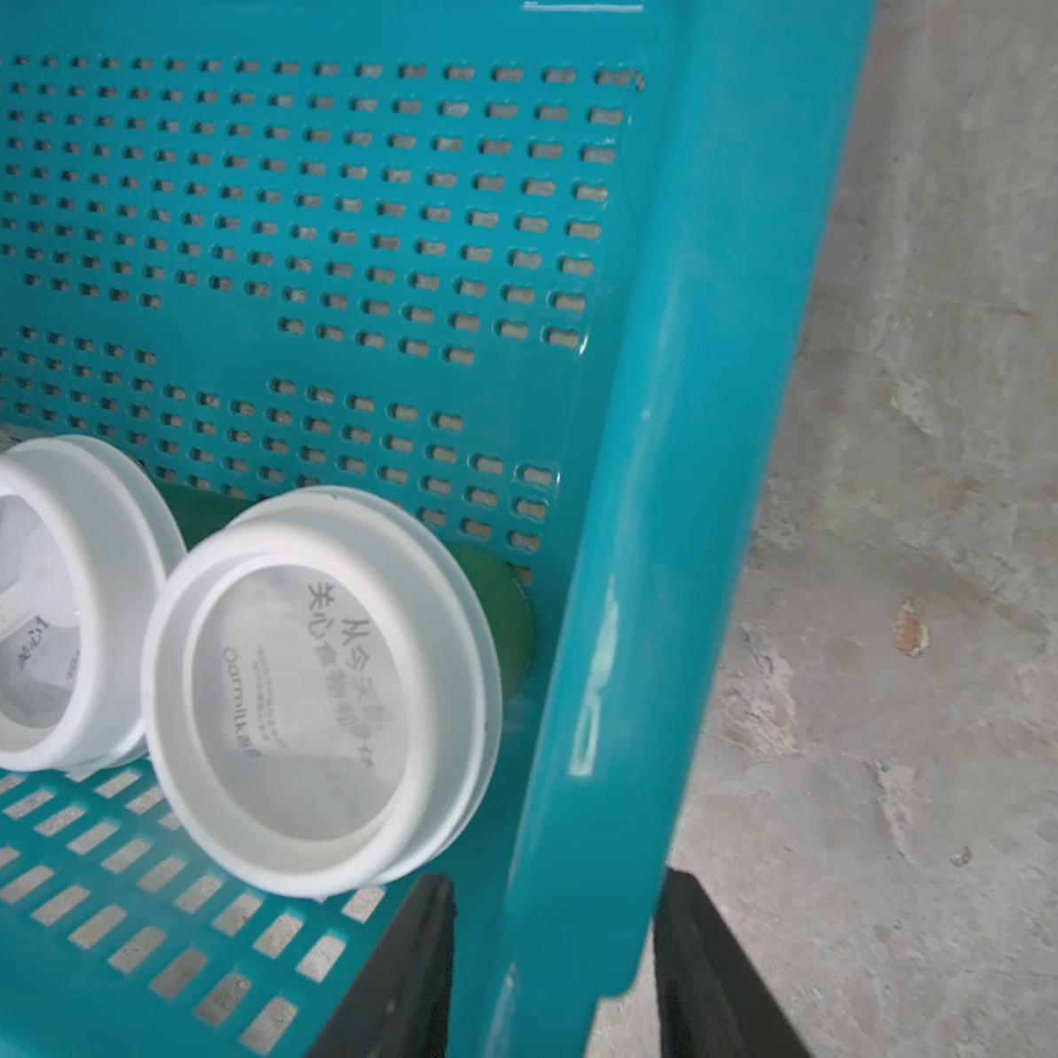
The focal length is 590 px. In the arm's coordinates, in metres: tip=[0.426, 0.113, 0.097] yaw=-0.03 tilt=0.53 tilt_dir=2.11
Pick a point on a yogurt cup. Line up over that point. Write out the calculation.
Yogurt cup: at (324, 677)
Going straight down, the gripper lands at: (646, 732)
Gap right in the image ≈ -0.055 m
Gap up in the image ≈ 0.026 m
Image right, in the arm's axes = (cos(yaw), sin(yaw)) = (cos(-0.03), sin(-0.03)) = (1.000, -0.030)
Image up, in the arm's axes = (-sin(yaw), cos(yaw)) = (0.030, 1.000)
Move = gap right · image right + gap up · image up = -0.055 · (1.000, -0.030) + 0.026 · (0.030, 1.000) = (-0.054, 0.028) m
Target = tip + move = (0.426, 0.113) + (-0.054, 0.028) = (0.372, 0.141) m
Length of the move = √((-0.054)² + 0.028²) = 0.061 m
Lined up to begin with (within 0.02 m)? 0.061 ≥ 0.02, so no
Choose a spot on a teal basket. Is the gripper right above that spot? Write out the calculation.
Teal basket: at (413, 251)
Going straight down, the gripper lands at: (646, 732)
Gap right in the image ≈ -0.076 m
Gap up in the image ≈ 0.139 m
Image right, in the arm's axes = (cos(yaw), sin(yaw)) = (cos(-0.03), sin(-0.03)) = (1.000, -0.030)
Image up, in the arm's axes = (-sin(yaw), cos(yaw)) = (0.030, 1.000)
Move = gap right · image right + gap up · image up = -0.076 · (1.000, -0.030) + 0.139 · (0.030, 1.000) = (-0.072, 0.141) m
Target = tip + move = (0.426, 0.113) + (-0.072, 0.141) = (0.354, 0.254) m
Length of the move = √((-0.072)² + 0.141²) = 0.158 m
Lined up (within 0.02 m)? 0.158 ≥ 0.02, so no
